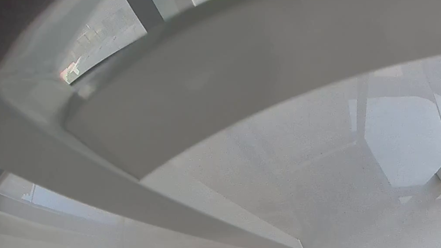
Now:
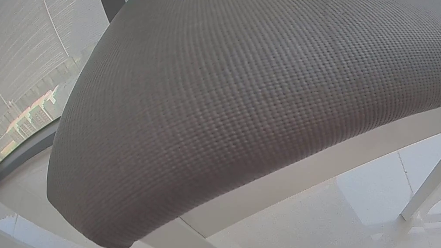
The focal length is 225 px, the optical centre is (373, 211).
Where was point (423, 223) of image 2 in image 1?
out of view
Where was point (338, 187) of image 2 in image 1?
[365, 140]
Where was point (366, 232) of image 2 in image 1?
[395, 192]
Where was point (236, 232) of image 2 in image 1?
[249, 188]
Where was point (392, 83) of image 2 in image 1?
out of view
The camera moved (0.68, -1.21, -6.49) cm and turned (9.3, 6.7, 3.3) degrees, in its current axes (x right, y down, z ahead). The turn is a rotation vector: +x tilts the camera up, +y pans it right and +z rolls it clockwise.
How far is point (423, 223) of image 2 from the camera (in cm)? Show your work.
Match in image 1: out of view, so can't triangulate
Depth by eye ≈ 55.7 cm
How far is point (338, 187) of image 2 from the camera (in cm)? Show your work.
Match in image 1: (365, 140)
Lens distortion: small
With the camera's turn undone = (365, 140) rotated by (-9.3, -6.7, -3.3) degrees = (336, 179)
Disparity in y = 179 − 187 = -8 px, too small to triangulate
Depth by eye ≈ 54.6 cm
